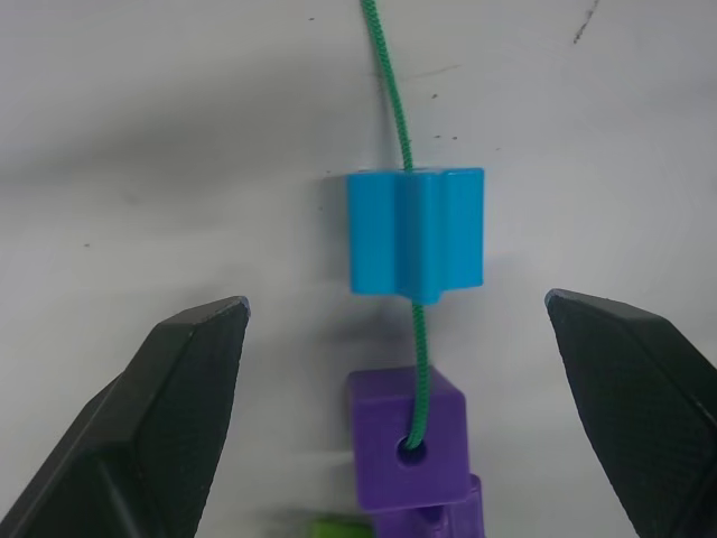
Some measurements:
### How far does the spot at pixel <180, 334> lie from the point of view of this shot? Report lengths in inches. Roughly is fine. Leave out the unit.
3

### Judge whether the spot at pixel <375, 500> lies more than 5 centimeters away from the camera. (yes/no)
Yes

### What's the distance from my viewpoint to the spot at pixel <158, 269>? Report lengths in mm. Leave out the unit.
118

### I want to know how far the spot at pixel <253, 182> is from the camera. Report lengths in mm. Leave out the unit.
116

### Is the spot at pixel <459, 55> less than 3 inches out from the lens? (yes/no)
No

